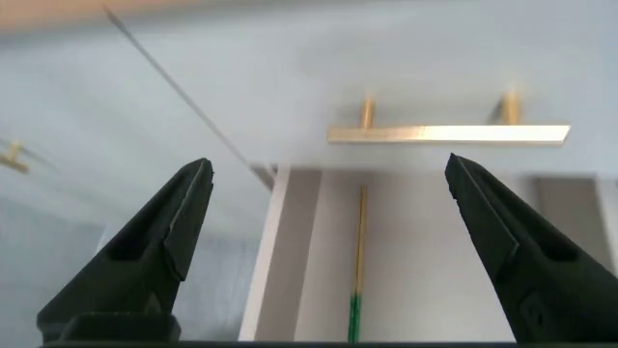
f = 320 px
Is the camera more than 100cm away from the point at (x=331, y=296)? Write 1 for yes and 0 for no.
0

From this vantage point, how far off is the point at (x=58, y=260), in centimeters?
98.5

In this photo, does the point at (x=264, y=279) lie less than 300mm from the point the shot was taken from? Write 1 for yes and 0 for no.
0

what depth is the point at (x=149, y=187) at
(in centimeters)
57.4

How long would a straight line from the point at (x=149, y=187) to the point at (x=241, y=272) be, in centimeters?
47.1

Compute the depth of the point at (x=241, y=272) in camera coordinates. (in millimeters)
946

